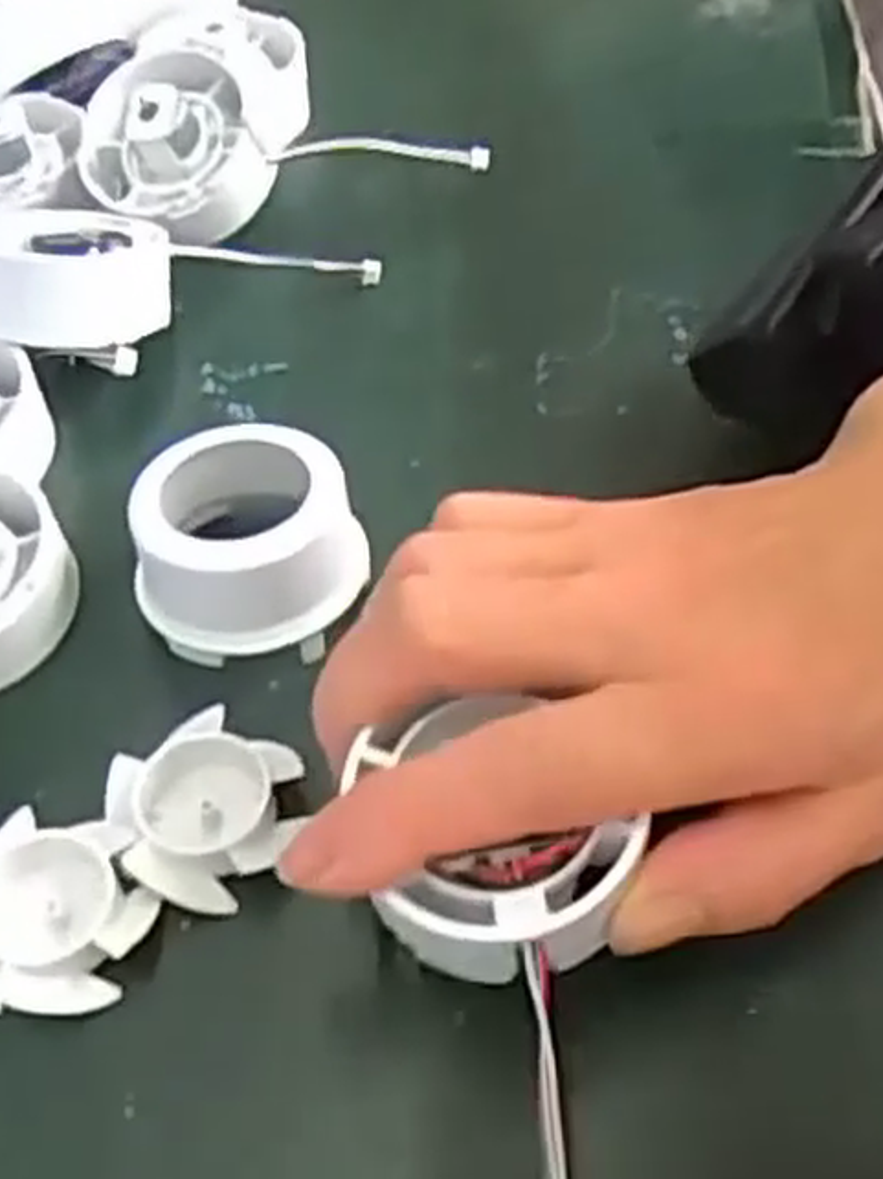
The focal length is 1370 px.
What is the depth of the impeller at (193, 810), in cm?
28.5
